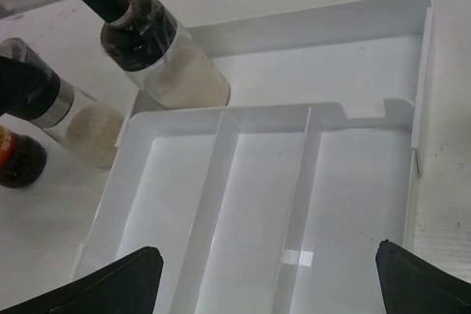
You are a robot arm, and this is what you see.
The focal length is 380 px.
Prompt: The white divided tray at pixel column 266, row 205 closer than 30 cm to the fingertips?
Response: Yes.

